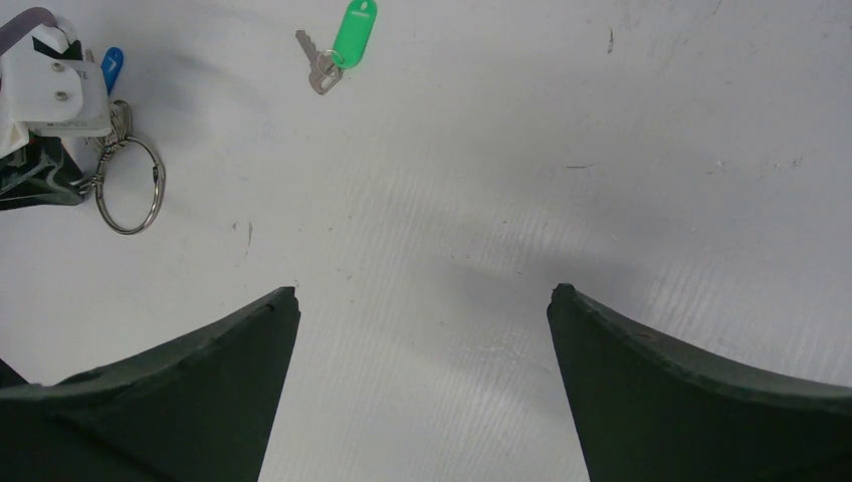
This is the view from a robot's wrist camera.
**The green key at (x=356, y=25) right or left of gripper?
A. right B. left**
B. left

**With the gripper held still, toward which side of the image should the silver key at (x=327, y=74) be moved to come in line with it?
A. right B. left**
A. right

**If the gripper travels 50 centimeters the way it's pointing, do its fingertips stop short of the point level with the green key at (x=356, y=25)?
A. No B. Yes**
A. No

